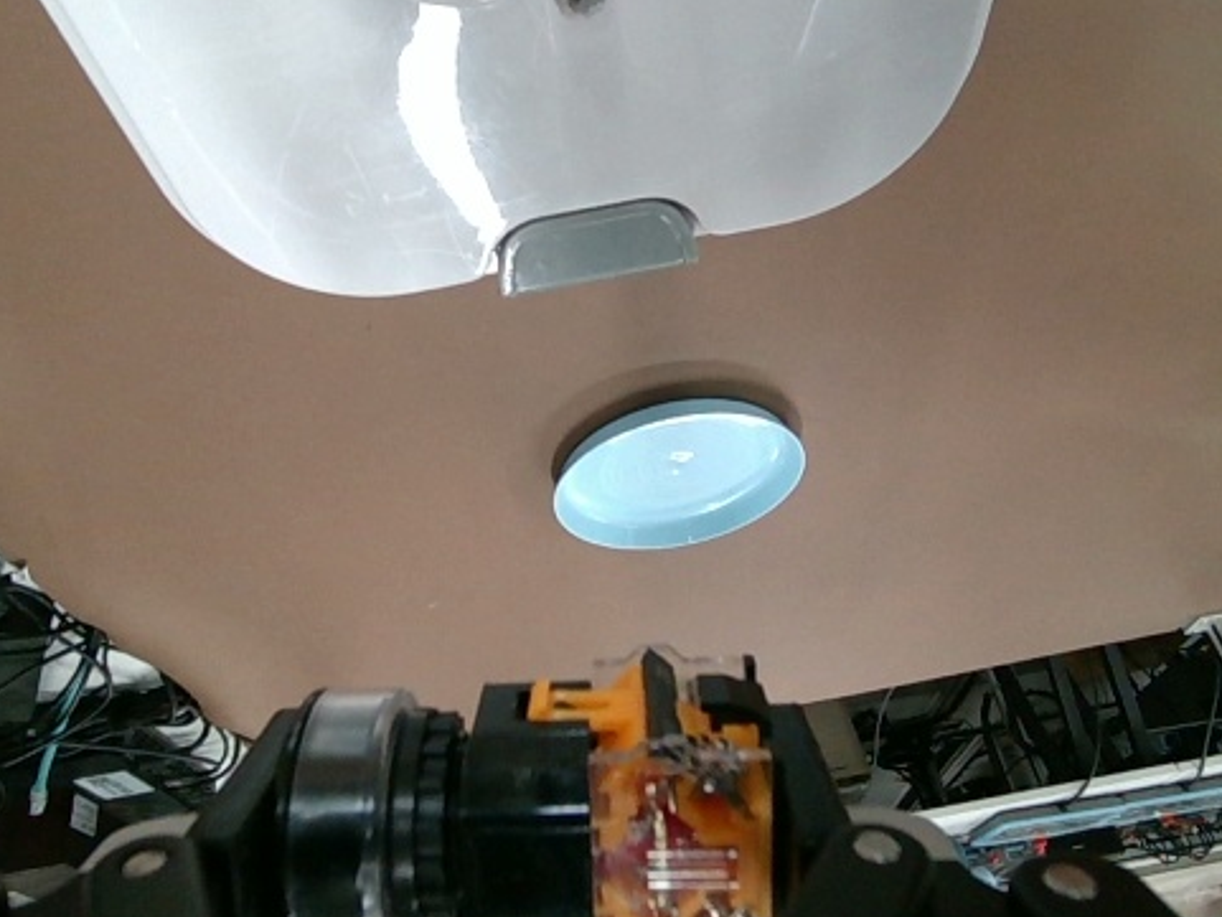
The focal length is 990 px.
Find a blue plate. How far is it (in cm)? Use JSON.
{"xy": [679, 476], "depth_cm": 72.5}
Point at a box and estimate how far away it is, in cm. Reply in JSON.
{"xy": [801, 54], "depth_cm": 26.6}
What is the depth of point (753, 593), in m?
0.94
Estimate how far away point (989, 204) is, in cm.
55.4
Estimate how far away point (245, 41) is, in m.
0.24
